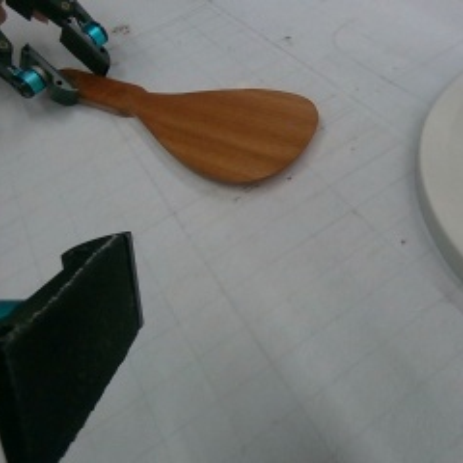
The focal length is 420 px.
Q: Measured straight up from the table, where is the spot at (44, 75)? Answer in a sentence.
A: Measured up from the table, the spot at (44, 75) is at 1.1 inches.
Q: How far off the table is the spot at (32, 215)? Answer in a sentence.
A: Relative to the table, the height of the spot at (32, 215) is 0.0 inches.
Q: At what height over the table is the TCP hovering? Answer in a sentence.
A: To bring its tips level with the table, the hand must descend 2.5 inches.
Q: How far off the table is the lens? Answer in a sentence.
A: The lens's height over the table is 6.2 inches.
